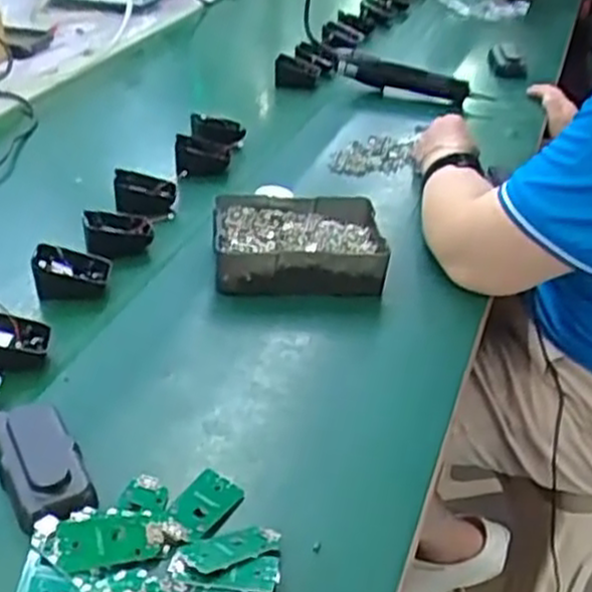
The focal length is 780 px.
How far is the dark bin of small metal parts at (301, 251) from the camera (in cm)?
76.0
